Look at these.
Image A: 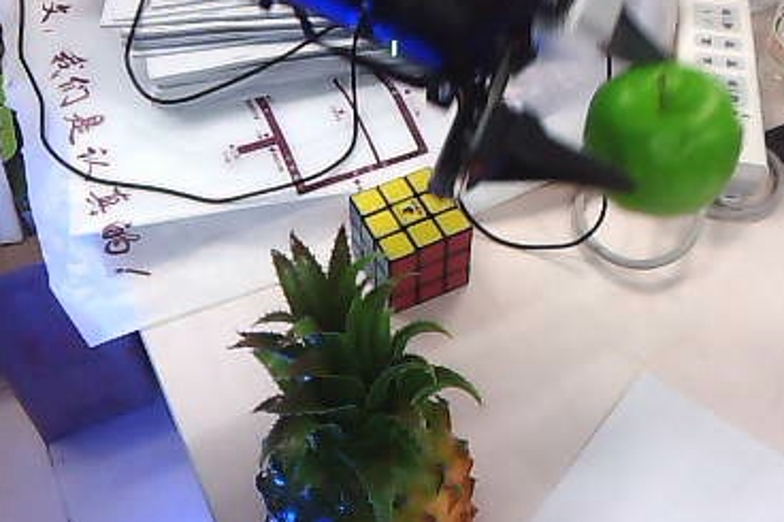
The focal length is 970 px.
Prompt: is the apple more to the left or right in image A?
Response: right

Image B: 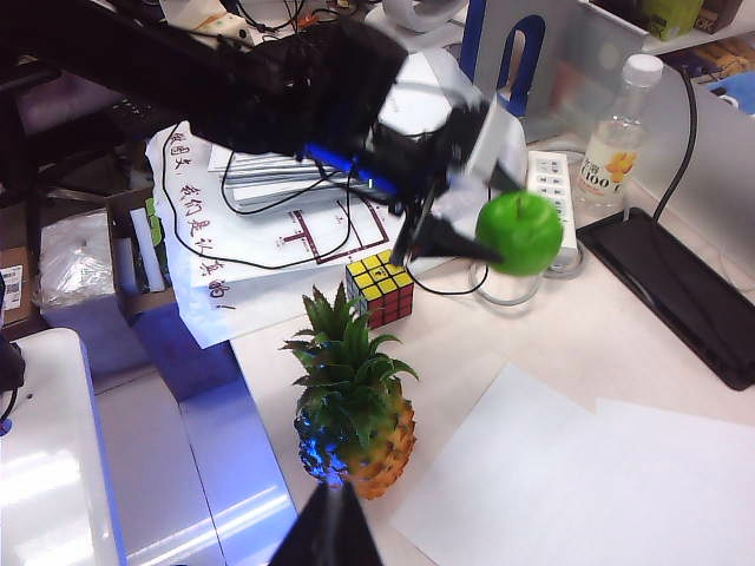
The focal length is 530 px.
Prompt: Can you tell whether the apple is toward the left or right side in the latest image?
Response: right

